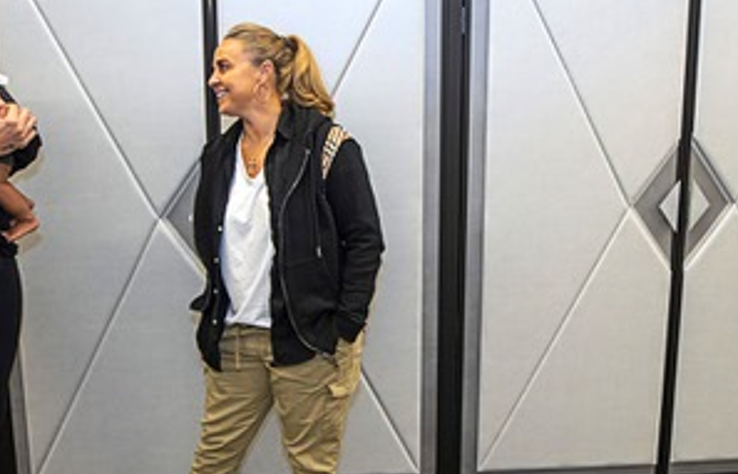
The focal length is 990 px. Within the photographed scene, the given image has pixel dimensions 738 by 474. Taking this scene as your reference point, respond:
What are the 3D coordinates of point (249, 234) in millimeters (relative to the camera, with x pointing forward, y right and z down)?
(2637, -316, -7)

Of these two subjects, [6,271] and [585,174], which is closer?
[6,271]

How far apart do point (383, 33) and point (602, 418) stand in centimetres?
144

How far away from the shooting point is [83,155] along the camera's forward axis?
2.99 metres

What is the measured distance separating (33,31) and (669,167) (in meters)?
1.97

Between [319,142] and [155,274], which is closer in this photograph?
[319,142]

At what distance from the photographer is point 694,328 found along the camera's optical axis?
3.20 m

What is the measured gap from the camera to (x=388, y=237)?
306 centimetres

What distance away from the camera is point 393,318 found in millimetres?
3119

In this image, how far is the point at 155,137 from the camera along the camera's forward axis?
9.80 feet

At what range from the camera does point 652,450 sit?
129 inches

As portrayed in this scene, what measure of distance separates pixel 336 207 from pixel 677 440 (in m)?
1.50

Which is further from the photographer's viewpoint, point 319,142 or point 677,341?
point 677,341

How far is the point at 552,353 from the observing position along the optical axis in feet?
10.4

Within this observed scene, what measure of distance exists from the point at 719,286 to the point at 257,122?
1.61 m

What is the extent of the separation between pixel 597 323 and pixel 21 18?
1990 mm

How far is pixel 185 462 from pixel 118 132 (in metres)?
1.08

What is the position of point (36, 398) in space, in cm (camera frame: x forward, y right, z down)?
(316, -105, 51)

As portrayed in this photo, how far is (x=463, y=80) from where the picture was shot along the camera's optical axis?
9.79 feet

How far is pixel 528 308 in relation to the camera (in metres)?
3.14

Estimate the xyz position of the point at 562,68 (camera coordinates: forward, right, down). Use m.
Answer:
(2.99, 0.59, -0.52)
